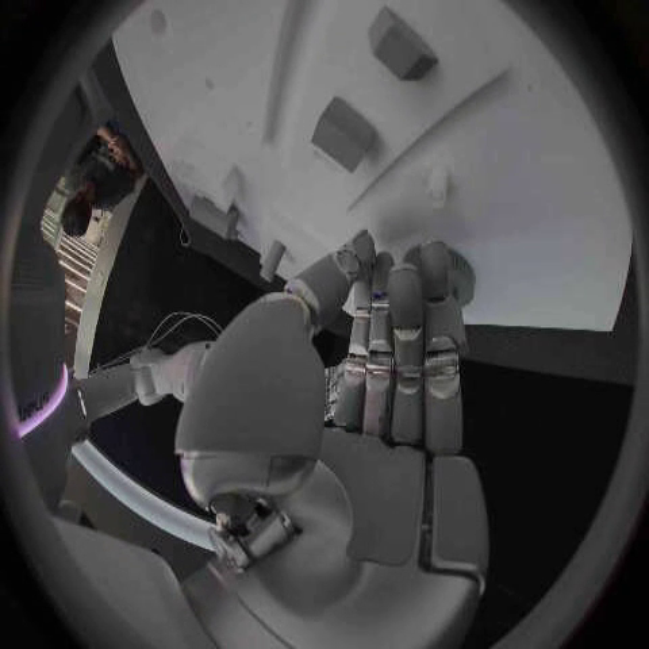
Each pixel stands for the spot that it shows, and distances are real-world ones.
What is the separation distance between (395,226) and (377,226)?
0.046 ft

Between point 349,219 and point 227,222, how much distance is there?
5.92 inches

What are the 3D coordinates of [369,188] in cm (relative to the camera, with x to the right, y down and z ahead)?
(2.6, -6.7, 10.0)

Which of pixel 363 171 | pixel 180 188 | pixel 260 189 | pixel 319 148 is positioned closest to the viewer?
pixel 319 148

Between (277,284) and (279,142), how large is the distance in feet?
1.237

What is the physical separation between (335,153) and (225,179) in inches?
4.62

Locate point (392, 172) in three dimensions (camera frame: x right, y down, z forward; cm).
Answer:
(3.6, -6.6, 8.3)

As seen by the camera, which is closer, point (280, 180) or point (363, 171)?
point (363, 171)

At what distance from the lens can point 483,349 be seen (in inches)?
8.32

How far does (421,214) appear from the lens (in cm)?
9.6

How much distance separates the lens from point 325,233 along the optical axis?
0.521ft

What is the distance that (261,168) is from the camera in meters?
0.117

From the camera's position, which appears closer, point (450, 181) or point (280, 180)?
point (450, 181)

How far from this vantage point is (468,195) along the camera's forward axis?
68mm

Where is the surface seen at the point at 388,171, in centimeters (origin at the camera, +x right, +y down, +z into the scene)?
(3.3, -6.7, 8.4)

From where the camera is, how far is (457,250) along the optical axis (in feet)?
0.334

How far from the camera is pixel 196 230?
0.376 metres

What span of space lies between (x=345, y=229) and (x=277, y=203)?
6.5 centimetres

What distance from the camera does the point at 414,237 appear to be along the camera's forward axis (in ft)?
0.381

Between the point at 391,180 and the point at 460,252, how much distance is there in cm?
6.1

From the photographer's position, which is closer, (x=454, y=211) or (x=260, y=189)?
(x=454, y=211)

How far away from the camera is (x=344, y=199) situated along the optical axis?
0.364 ft

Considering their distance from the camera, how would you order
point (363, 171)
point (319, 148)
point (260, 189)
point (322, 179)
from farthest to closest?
1. point (260, 189)
2. point (322, 179)
3. point (363, 171)
4. point (319, 148)
